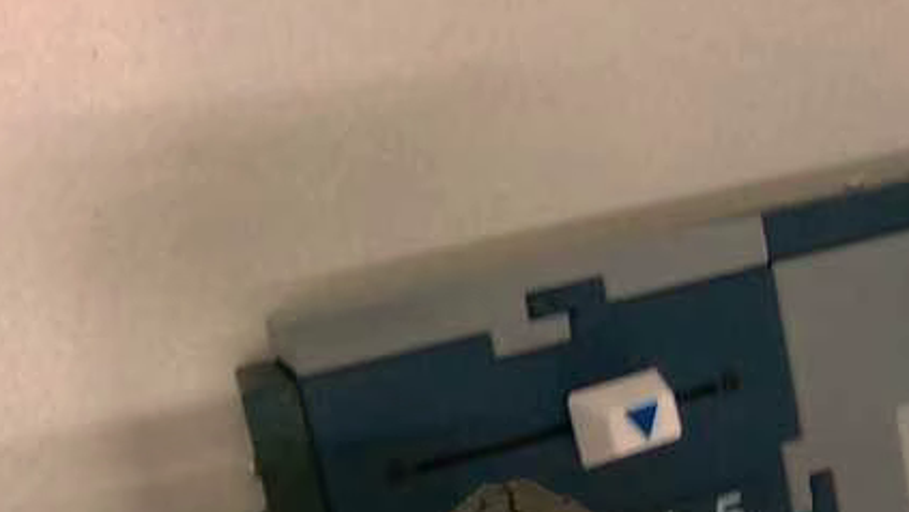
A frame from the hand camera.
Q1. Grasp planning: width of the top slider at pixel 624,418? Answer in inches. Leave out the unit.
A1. 0.8

